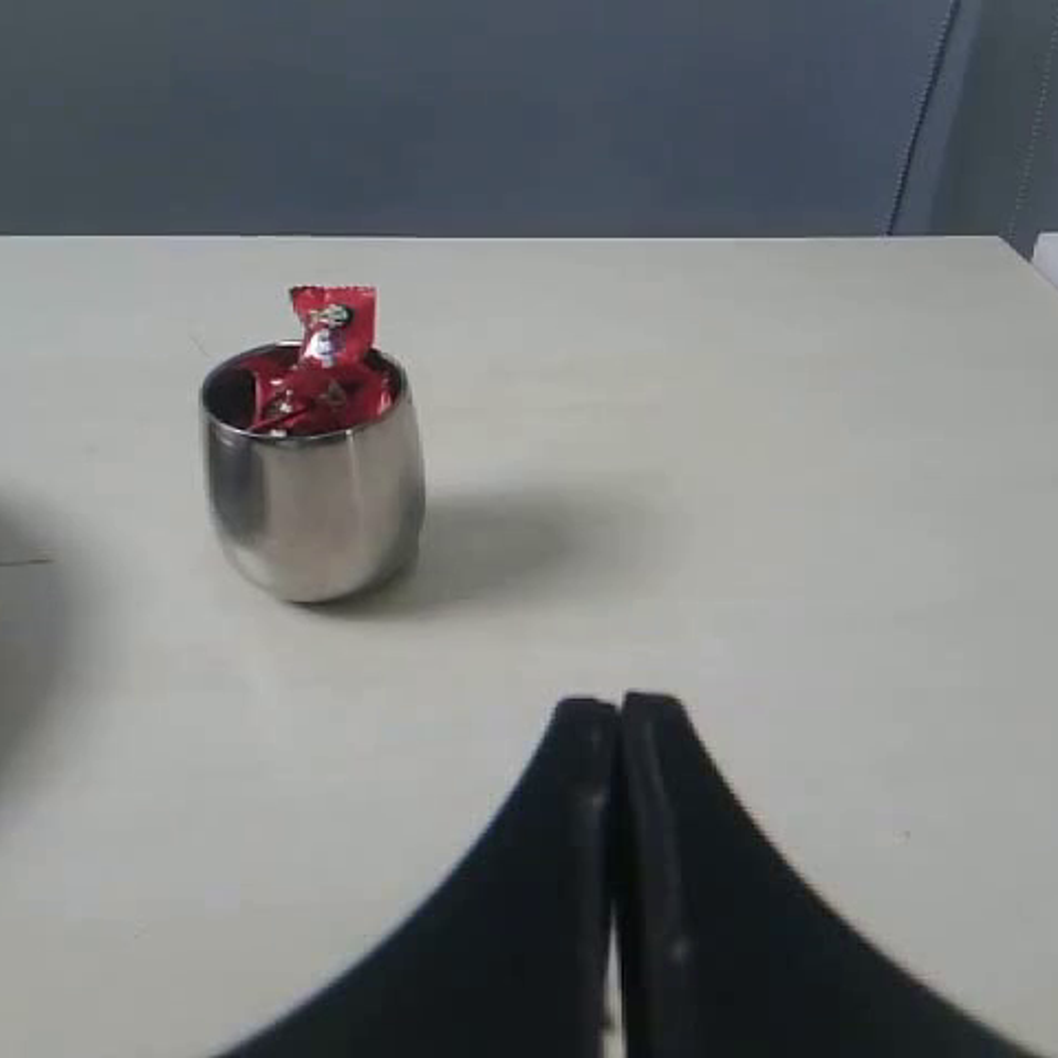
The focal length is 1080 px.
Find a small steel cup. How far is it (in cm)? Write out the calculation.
Location: (316, 516)
Edge pixels: (209, 479), (422, 461)
Size in pixels = √((422 − 209)² + (479 − 461)²) = 214 px
Actual size ≈ 6.9 cm
Distance = focal length × actual size ÷ size in pixels = 1080 × 6.9 ÷ 214 = 34.8 cm
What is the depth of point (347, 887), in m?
0.30
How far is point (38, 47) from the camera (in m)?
0.84
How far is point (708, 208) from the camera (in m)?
1.04
